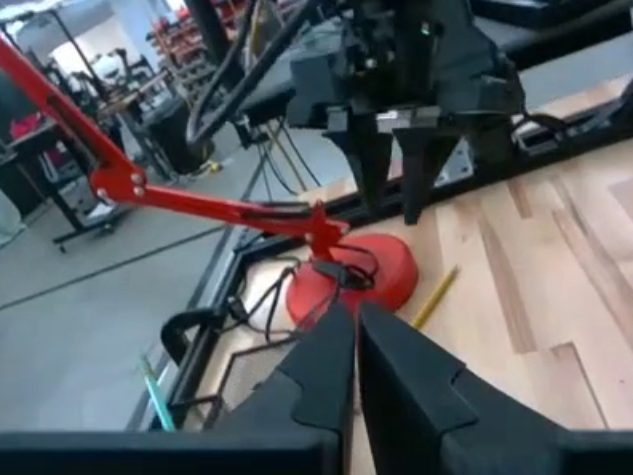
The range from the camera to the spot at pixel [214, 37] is 39.3 in.
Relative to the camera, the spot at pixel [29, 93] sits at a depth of 18.2 in.
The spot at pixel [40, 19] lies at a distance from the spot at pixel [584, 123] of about 194.8 in.
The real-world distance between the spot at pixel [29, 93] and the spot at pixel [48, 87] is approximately 0.7 in.
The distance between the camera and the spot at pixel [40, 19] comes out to 172.3 in.
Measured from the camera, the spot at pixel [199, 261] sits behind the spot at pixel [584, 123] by 92.6 in.
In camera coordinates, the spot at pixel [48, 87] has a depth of 18.3 in.
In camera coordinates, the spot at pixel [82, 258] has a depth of 156.6 in.
